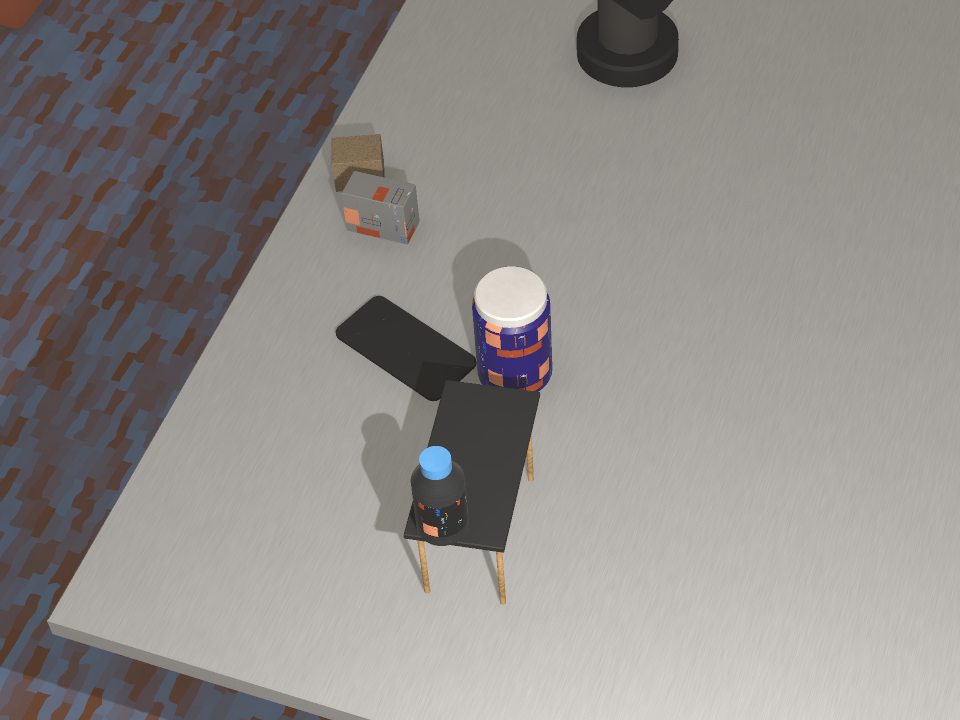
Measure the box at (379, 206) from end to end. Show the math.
Actual span ≈ 9.3 cm
Opposite edges: (342, 198), (418, 216)
Span in the image = √((418 - 342)² + (216 - 198)²) = 78 px
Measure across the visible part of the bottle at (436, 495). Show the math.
Actual span ≈ 4.9 cm
Opposite edges: (413, 498), (465, 493)
Span in the image = √((465 - 413)² + (498 - 493)²) = 52 px
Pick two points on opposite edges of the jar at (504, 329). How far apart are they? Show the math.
Actual span ≈ 8.2 cm
Opposite edges: (474, 330), (550, 328)
Span in the image = √((550 - 474)² + (330 - 328)²) = 76 px
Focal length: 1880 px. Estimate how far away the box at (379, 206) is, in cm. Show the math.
Depth = focal length × actual span / span in the image = 1880 × 9.3 / 78 = 224.2 cm
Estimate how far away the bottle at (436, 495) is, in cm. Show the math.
Depth = focal length × actual span / span in the image = 1880 × 4.9 / 52 = 177.2 cm
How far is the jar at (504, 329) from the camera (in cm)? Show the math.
Depth = focal length × actual span / span in the image = 1880 × 8.2 / 76 = 202.8 cm
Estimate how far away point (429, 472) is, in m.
1.744
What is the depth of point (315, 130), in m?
3.347
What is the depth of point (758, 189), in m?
2.279
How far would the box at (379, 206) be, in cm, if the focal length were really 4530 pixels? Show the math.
Depth = focal length × actual span / span in the image = 4530 × 9.3 / 78 = 540.1 cm
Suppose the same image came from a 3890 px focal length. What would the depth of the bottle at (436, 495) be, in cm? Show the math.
Depth = focal length × actual span / span in the image = 3890 × 4.9 / 52 = 366.6 cm
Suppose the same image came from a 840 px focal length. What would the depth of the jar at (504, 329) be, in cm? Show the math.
Depth = focal length × actual span / span in the image = 840 × 8.2 / 76 = 90.6 cm
